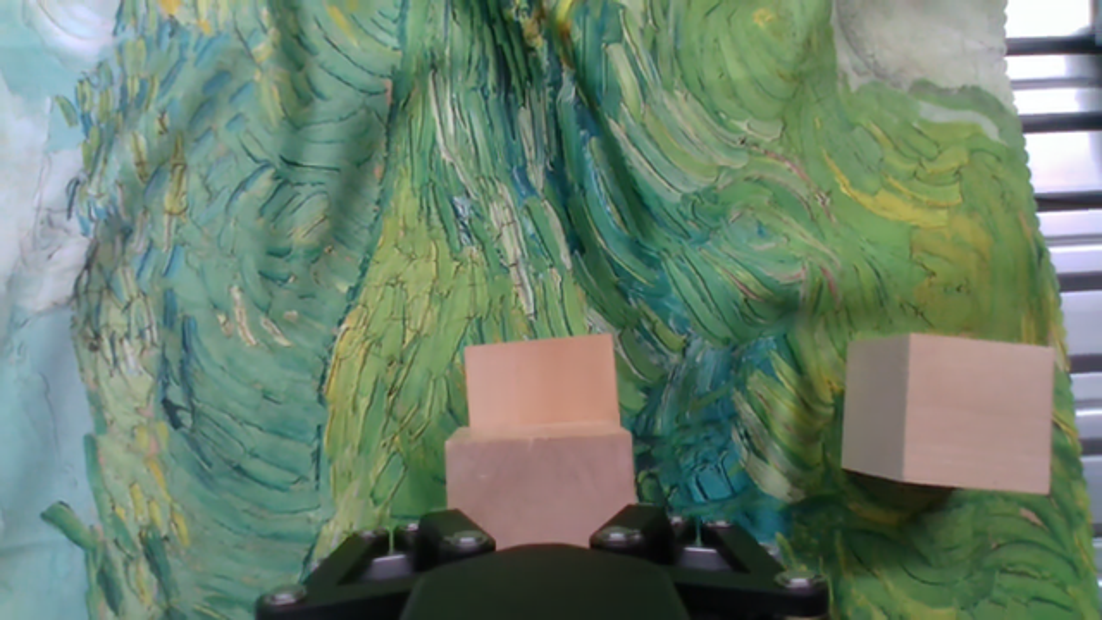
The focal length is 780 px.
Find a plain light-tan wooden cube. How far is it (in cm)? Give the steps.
Location: (947, 419)
Opposite edges: (943, 486), (954, 338)
Size in pixels = √((954 - 943)² + (486 - 338)²) = 148 px
Real size ≈ 5.8 cm
Distance = focal length · real size / size in pixels = 780 · 5.8 / 148 = 30.6 cm
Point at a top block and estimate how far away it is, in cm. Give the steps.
Location: (541, 381)
Opposite edges: (466, 388), (614, 380)
Size in pixels = √((614 - 466)² + (388 - 380)²) = 148 px
Real size ≈ 5.6 cm
Distance = focal length · real size / size in pixels = 780 · 5.6 / 148 = 29.5 cm
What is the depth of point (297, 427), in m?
0.344
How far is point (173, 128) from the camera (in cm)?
35.1
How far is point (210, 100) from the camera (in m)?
0.353
